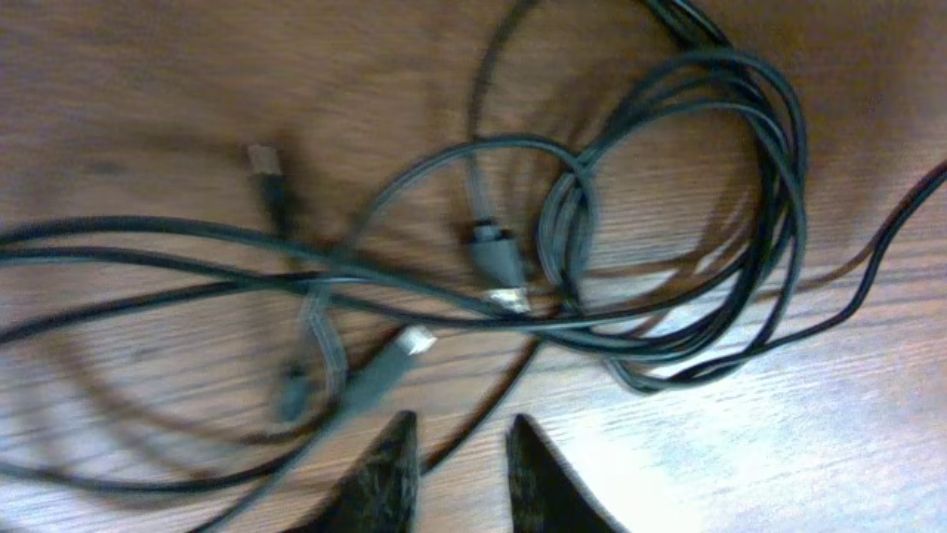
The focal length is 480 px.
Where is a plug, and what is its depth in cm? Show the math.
Location: (494, 249)
Edge pixels: (481, 274), (521, 261)
Span in the image = √((521 − 481)² + (274 − 261)²) = 42 px
Real span ≈ 1.3 cm
Distance = focal length × real span / span in the image = 480 × 1.3 / 42 = 14.9 cm
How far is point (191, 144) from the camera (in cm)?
12.7
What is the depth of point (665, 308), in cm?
17.4
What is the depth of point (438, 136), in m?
0.14
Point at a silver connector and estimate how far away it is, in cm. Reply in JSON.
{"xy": [264, 156], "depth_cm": 13.1}
